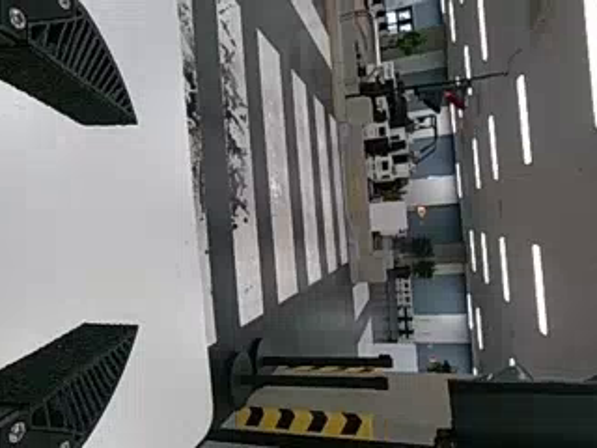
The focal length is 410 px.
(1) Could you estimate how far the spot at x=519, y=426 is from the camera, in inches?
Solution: 53.8 in
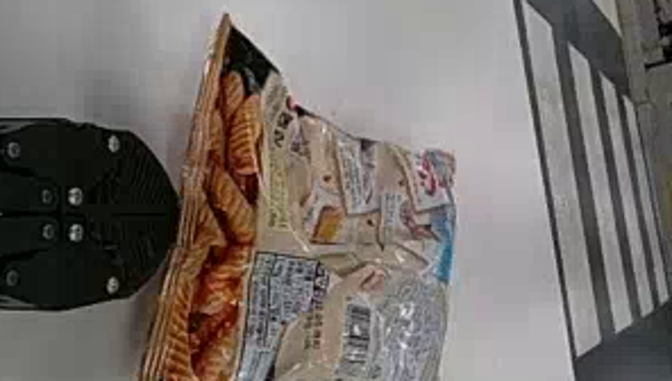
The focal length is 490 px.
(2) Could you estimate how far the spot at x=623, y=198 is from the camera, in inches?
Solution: 174.6 in
